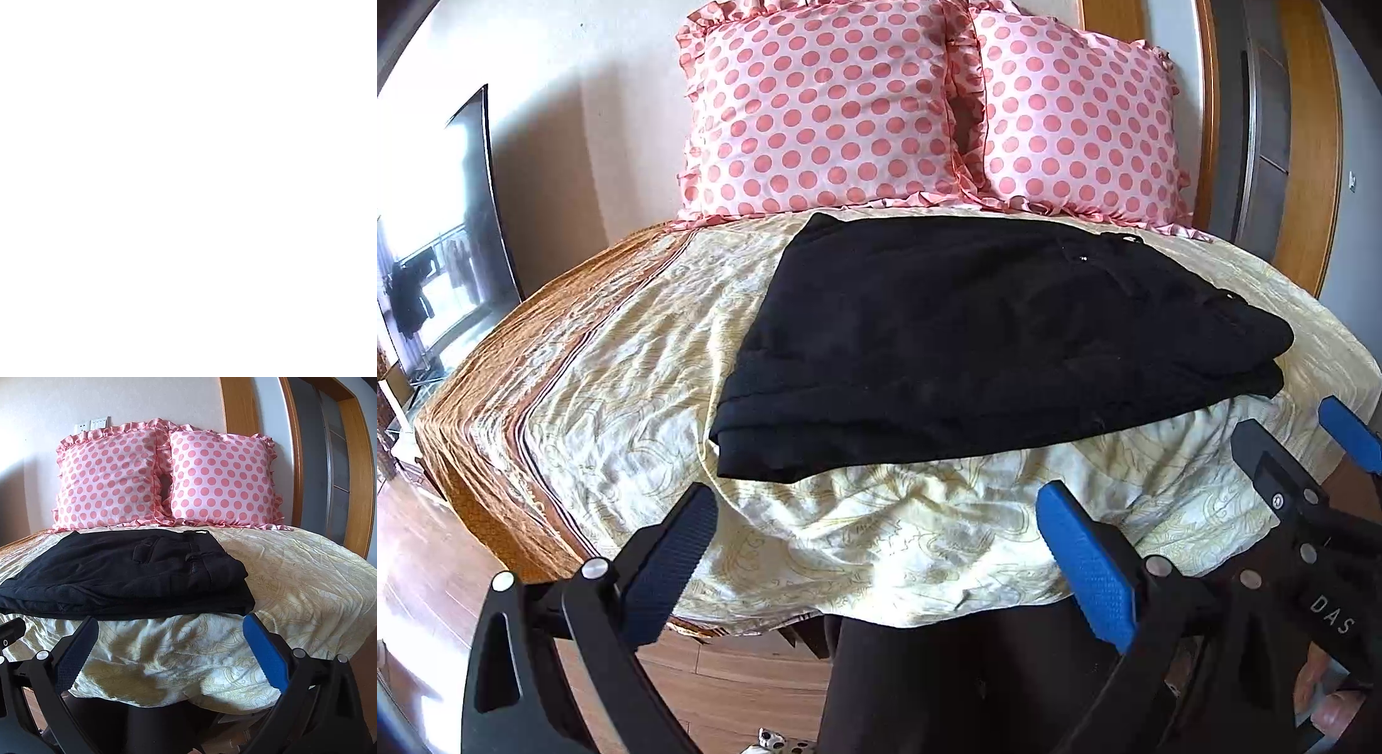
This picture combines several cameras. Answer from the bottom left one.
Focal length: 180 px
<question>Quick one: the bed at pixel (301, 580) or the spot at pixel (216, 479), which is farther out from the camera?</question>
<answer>the spot at pixel (216, 479)</answer>
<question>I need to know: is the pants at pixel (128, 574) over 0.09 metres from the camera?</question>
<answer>yes</answer>
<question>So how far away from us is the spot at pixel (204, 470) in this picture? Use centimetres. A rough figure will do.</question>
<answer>53 centimetres</answer>
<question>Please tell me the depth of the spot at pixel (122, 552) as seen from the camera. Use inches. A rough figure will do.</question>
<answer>9 inches</answer>
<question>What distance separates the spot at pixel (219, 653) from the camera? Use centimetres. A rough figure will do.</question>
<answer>18 centimetres</answer>
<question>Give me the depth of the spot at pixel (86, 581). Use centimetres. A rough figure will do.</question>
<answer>16 centimetres</answer>
